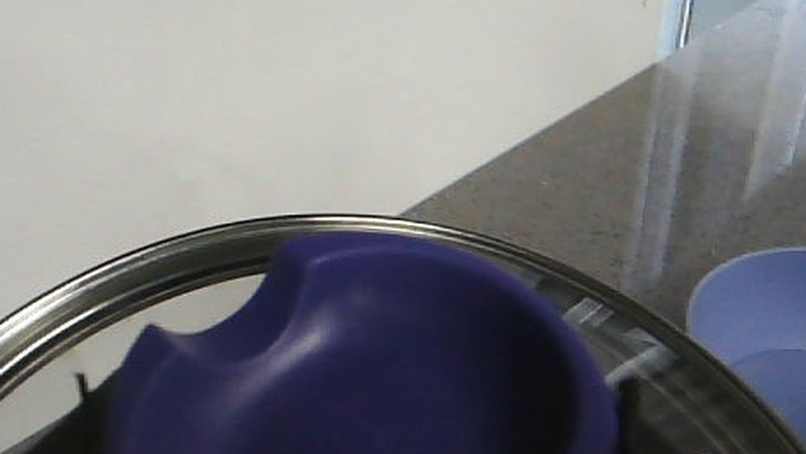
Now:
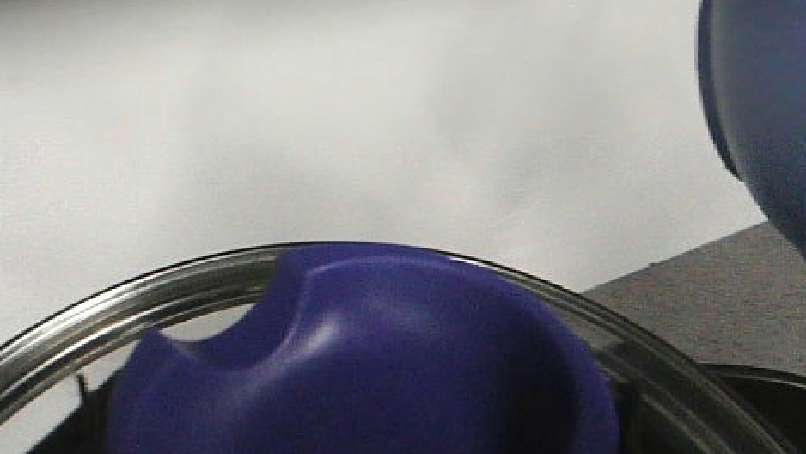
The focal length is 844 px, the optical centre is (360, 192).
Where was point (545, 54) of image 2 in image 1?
[185, 17]
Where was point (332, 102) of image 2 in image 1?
out of view
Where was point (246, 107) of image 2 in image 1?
out of view
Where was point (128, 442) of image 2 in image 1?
on the gripper
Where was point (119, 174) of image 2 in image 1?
out of view
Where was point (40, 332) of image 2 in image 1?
moved
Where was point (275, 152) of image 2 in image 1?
out of view
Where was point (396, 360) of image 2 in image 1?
moved
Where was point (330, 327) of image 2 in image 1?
moved
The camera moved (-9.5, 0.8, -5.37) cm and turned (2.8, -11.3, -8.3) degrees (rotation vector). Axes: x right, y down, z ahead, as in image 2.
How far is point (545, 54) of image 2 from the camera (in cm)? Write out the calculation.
Same point in image 1: (185, 17)
Lens distortion: small
With the camera's turn undone = (185, 17) rotated by (-2.8, 11.3, 8.3) degrees = (377, 51)
Parallax in x = 377 - 545 = -168 px
Pixels from centre = 377 - 360 = 17 px
Depth = (focal length * move right - pixels from centre * move ahead) / parallax = (844 * (-9.5) - 17 * (-5.37)) / (-168) = (-8018 - (-91.29)) / (-168) = -7926.71 / (-168) = 47.2 cm
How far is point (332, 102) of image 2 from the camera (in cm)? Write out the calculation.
Same point in image 1: out of view, so can't triangulate
Estimated depth ≈ 42.1 cm
